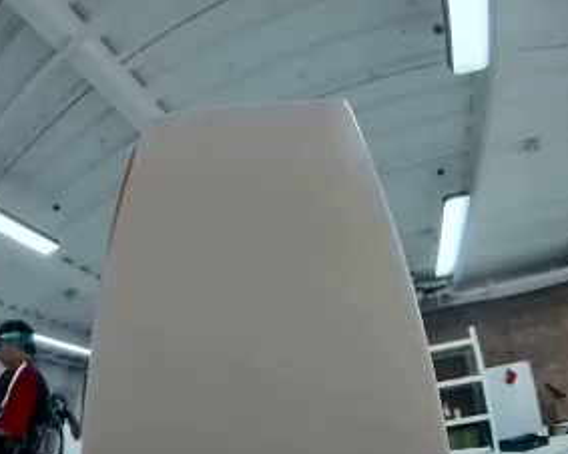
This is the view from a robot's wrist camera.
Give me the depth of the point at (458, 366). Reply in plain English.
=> 3.3 meters or so.
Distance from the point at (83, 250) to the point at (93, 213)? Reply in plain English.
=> My estimate is 0.7 meters.
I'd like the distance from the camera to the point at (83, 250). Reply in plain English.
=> Estimated at 2.9 meters.
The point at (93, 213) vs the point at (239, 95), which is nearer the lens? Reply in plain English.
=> That would be the point at (239, 95).
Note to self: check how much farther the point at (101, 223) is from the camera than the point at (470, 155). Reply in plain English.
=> by 0.4 meters
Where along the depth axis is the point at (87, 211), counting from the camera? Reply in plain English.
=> Roughly 2.5 meters from the viewpoint.
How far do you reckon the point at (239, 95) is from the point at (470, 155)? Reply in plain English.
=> Around 1.8 meters.
